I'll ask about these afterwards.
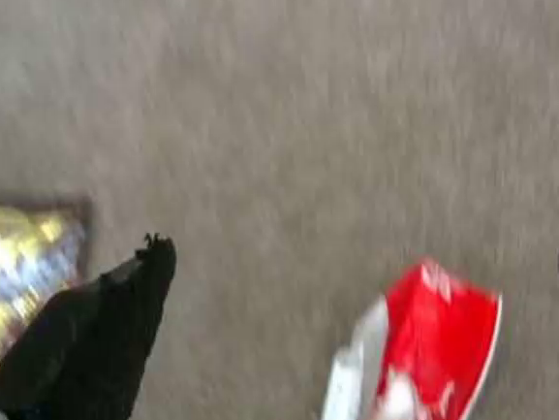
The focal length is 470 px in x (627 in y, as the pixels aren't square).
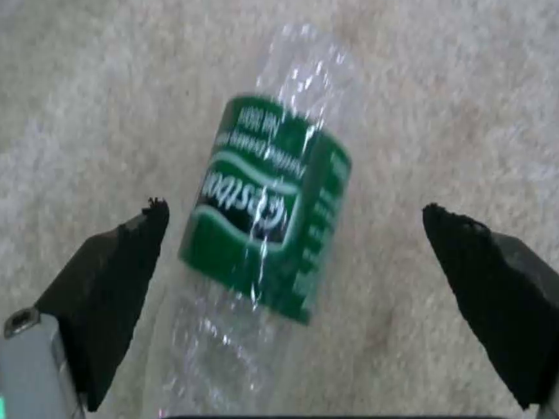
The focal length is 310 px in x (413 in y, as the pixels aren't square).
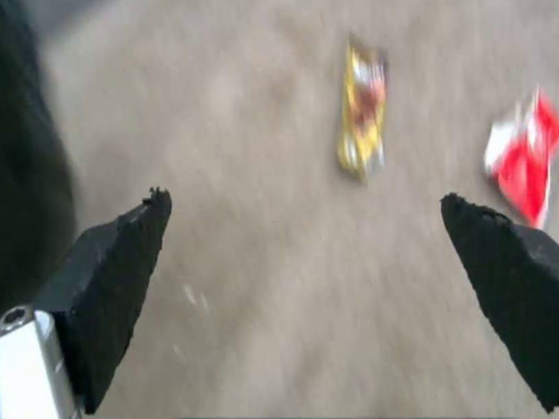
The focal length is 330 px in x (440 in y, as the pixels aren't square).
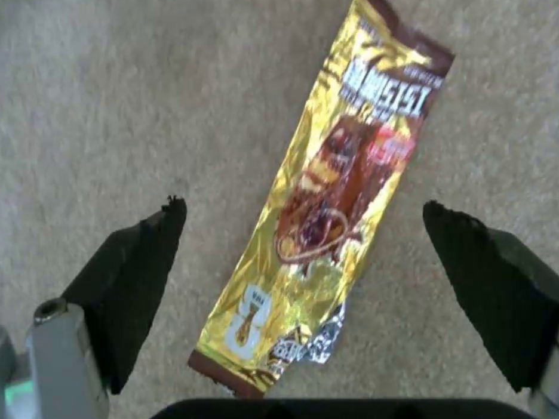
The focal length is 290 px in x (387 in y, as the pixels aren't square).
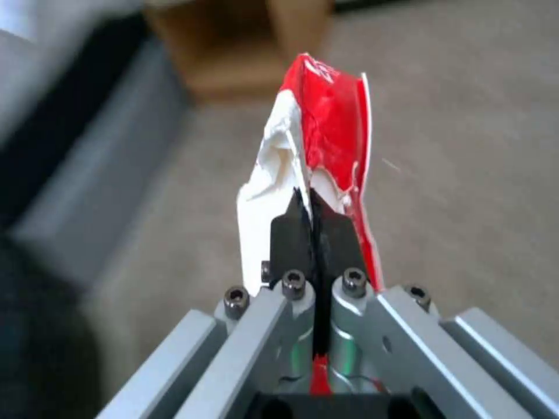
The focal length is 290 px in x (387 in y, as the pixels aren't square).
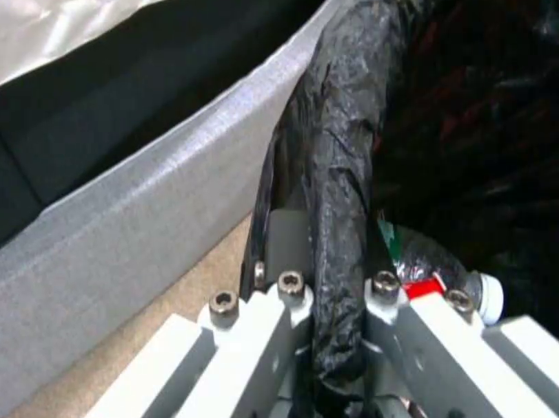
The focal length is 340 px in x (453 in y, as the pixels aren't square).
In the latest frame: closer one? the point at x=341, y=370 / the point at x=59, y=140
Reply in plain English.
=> Comparing the point at x=341, y=370 with the point at x=59, y=140, the nearer to the camera is the point at x=341, y=370.
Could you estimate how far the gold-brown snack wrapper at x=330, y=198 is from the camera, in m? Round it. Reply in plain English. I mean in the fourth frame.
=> The gold-brown snack wrapper at x=330, y=198 is at a depth of 0.18 metres.
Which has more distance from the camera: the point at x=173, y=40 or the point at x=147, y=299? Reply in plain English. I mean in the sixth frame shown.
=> Of the two, the point at x=147, y=299 and the point at x=173, y=40, the farther is the point at x=147, y=299.
